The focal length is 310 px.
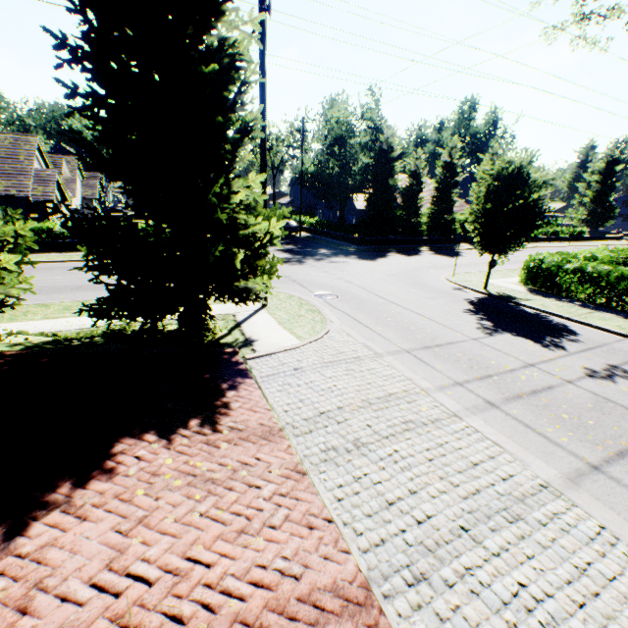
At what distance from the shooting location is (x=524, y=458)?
522cm

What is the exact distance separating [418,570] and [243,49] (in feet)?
32.0

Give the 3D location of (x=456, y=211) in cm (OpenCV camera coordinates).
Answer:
(1802, -1294, 3962)

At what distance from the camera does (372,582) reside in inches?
135

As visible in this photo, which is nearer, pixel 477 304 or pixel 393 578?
pixel 393 578

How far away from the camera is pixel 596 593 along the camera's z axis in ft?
11.1

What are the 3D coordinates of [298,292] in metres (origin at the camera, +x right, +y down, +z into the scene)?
(-0.69, -0.95, 14.19)

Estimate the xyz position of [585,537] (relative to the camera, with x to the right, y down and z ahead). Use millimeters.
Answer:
(3443, 2833, 3984)

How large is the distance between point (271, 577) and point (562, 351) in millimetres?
10111

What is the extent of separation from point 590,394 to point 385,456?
18.4 ft

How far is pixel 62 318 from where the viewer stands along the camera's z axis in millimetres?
9969

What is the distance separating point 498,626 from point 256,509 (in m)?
2.80

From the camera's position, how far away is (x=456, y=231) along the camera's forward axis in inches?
1375

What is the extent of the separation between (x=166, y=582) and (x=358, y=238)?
30.0 m

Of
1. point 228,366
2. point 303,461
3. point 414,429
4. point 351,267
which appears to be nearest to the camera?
point 303,461

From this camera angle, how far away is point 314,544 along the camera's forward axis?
3.76 metres

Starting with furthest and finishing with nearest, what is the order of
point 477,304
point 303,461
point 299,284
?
1. point 299,284
2. point 477,304
3. point 303,461

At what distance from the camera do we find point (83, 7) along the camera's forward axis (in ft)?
16.9

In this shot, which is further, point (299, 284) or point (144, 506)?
point (299, 284)

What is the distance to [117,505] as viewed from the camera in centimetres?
376

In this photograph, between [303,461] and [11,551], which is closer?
[11,551]

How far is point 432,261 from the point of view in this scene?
24141 millimetres

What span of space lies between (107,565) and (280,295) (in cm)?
1073
